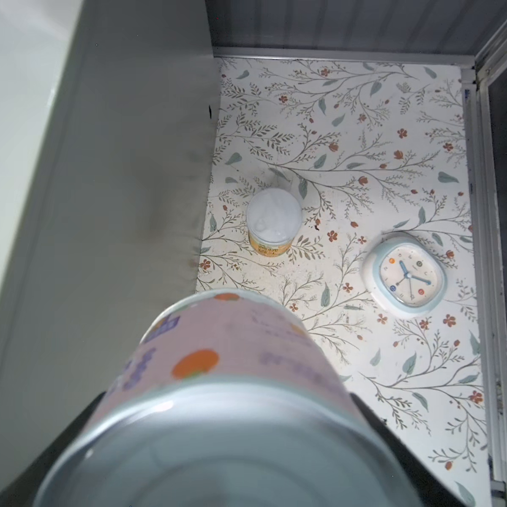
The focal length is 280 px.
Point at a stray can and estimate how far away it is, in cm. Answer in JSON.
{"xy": [273, 208], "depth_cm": 38.7}
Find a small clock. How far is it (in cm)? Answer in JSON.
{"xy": [402, 273], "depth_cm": 40.7}
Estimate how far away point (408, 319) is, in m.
0.417
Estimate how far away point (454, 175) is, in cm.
46.0
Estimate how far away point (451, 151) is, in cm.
47.1
